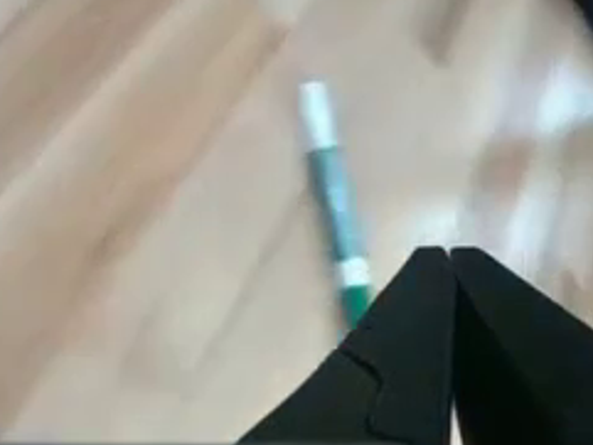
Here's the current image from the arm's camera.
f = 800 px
Between the spot at pixel x=542, y=424 and the spot at pixel x=421, y=261, what's closest to the camera?
the spot at pixel x=542, y=424
Checking: how far is the spot at pixel x=185, y=126 from the spot at pixel x=589, y=234? A rough figure will do.
around 329 millimeters
Compute the norm of the vector from the spot at pixel x=517, y=15 to the spot at pixel x=284, y=143. A rough figure will do.
around 264 millimeters
Depth reading at the spot at pixel x=249, y=121? A rough figure will do.
around 324 millimeters
What's farther from the viewpoint: the spot at pixel x=185, y=126 or the spot at pixel x=517, y=15?
the spot at pixel x=517, y=15
What is the depth value of the spot at pixel x=589, y=234? A rough figure will do.
around 523 millimeters
